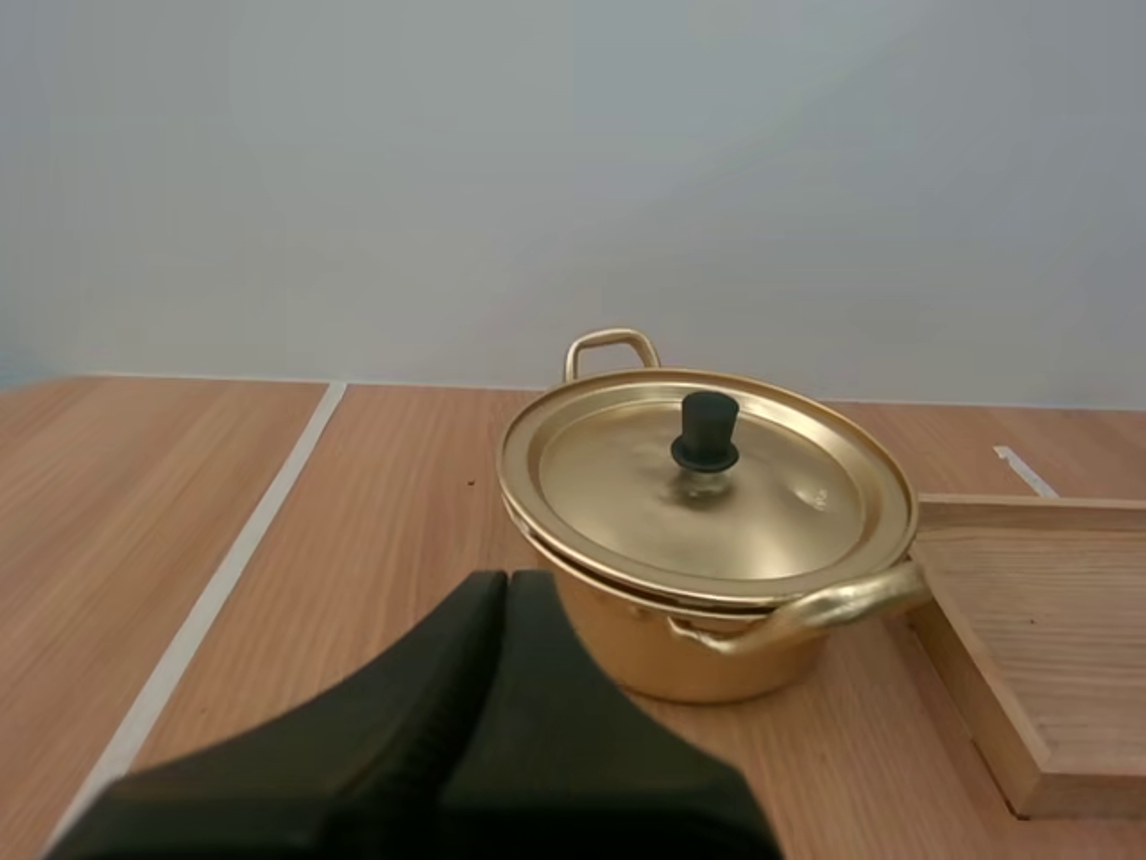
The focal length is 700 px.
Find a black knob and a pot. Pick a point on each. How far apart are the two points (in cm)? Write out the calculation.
Black knob: at (702, 448), depth ≈ 28.0 cm
Pot: at (718, 520), depth ≈ 25.8 cm
Difference across the image ≈ 2.6 cm
Depth difference = 28.0 − 25.8 = 2.2 cm
Distance = √(difference across the image² + depth difference²) = √(2.6² + 2.2²) = 3.4 cm
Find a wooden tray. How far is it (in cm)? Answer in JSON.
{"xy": [1032, 631], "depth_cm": 30.5}
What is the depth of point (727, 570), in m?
0.238
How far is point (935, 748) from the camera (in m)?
0.262
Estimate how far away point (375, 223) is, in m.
0.438
